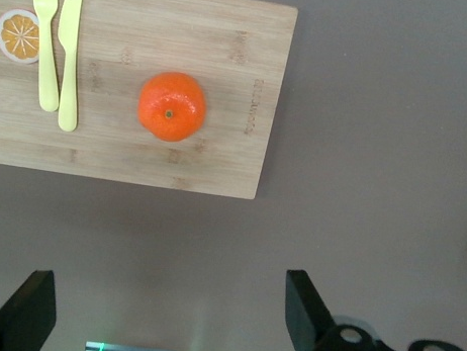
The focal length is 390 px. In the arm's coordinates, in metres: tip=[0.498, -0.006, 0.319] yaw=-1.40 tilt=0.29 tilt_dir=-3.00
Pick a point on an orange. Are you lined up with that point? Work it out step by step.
Orange: pixel (172, 105)
Where the gripper would land: (187, 99)
Gap right in the picture ≈ -0.016 m
Gap up in the picture ≈ -0.004 m
Picture right, in the arm's axes = (cos(yaw), sin(yaw)) = (cos(-1.40), sin(-1.40)) = (0.170, -0.985)
Picture up, in the arm's axes = (-sin(yaw), cos(yaw)) = (0.985, 0.170)
Move = gap right * picture right + gap up * picture up = -0.016 * (0.170, -0.985) + (-0.004) * (0.985, 0.170) = (-0.007, 0.015) m
Goal = tip + move = (0.498, -0.006) + (-0.007, 0.015) = (0.491, 0.009) m
Length of the move = sqrt((-0.007)^2 + 0.015^2) = 0.017 m
Lined up (within 0.02 m)? 0.017 < 0.02, so yes
